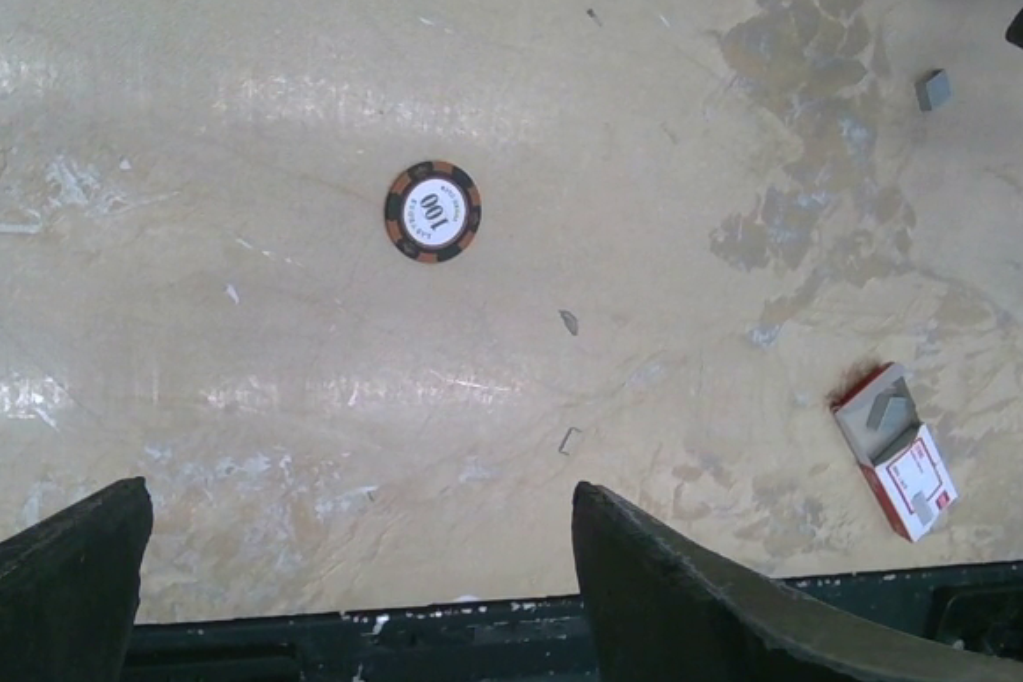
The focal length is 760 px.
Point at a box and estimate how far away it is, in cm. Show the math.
Pixel: (890, 440)
Edge pixels: (862, 470), (932, 438)
Apparent size = √((932 − 862)² + (470 − 438)²) = 77 px
True size ≈ 4.5 cm
Distance = focal length × true size / apparent size = 760 × 4.5 / 77 = 44.4 cm
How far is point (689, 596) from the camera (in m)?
0.091
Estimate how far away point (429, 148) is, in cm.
29.4
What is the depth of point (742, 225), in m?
0.351
